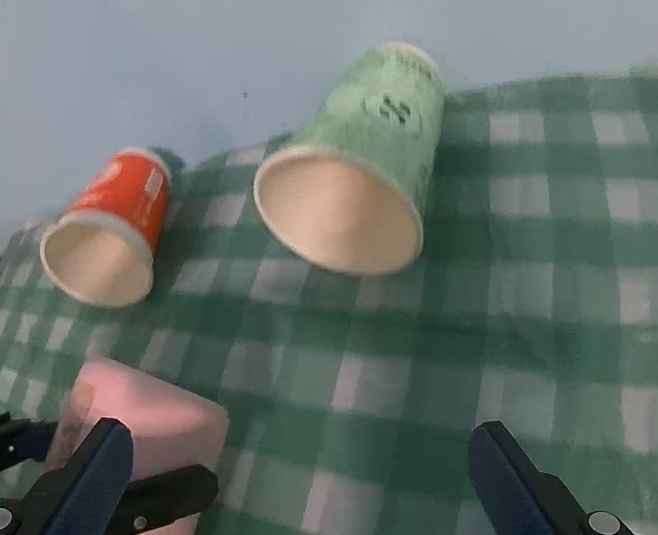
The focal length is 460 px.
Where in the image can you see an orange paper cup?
(109, 238)

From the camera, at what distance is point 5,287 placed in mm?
434

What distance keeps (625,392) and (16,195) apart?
595 mm

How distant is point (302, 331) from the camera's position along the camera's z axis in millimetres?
245

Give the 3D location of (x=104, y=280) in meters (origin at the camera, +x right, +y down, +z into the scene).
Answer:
(-0.174, 0.008, 0.328)

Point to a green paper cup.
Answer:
(355,179)

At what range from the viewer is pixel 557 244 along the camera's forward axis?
0.213m

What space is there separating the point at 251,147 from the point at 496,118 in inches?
7.54

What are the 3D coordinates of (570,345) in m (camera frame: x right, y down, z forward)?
(0.108, 0.033, 0.184)

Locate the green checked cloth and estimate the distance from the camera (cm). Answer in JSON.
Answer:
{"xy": [578, 343], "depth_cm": 18.3}

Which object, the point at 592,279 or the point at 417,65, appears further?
the point at 417,65

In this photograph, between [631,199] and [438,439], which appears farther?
[631,199]

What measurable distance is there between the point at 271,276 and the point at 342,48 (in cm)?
15.6

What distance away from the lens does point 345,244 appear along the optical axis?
0.838ft

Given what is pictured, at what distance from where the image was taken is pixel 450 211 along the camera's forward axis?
0.250 metres

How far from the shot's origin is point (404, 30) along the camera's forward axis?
26.2 cm

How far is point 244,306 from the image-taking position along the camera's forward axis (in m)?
0.271

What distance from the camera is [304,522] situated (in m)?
0.186

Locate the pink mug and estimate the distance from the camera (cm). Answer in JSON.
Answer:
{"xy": [158, 429], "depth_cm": 14.9}

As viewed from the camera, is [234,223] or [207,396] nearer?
[207,396]

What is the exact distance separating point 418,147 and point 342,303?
0.090 metres
